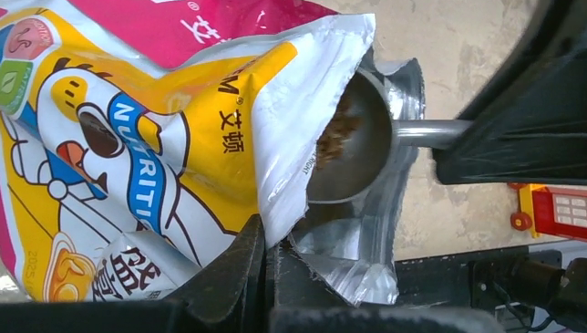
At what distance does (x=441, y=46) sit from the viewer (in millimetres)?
530

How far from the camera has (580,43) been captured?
6.10 inches

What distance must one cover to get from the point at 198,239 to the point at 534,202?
579 millimetres

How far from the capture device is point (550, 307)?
0.522 metres

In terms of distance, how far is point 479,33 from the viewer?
21.99 inches

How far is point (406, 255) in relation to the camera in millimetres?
520

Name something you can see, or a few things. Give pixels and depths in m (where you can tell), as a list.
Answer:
- metal scoop (354, 156)
- foil bag (126, 119): 0.159 m

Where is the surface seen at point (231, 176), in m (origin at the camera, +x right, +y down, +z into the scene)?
(-0.023, 0.004, 0.147)

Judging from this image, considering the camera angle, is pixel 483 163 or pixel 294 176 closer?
pixel 294 176

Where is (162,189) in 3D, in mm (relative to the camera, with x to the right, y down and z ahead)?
(-54, 9, 161)

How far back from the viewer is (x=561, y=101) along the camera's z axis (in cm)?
17.1

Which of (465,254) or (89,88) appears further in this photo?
(465,254)

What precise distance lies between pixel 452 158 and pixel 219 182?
118 millimetres

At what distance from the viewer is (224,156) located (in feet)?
0.480

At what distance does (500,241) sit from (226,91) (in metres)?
0.580

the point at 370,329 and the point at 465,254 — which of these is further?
the point at 465,254

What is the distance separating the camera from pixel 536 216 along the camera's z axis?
1.908ft

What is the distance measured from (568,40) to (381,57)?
0.341 meters
